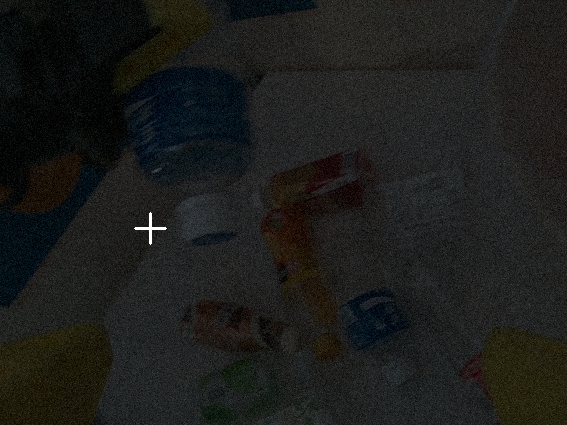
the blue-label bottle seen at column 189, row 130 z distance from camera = 18.4 cm
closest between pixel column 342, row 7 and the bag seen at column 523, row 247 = the bag seen at column 523, row 247
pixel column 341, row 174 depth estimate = 47.8 cm
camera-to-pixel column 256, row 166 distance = 68.5 cm
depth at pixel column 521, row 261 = 11.1 cm
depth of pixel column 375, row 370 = 39.9 cm
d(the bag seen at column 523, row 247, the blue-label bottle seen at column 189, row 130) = 14.8 cm
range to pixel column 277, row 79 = 79.3 cm
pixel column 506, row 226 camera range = 11.7 cm
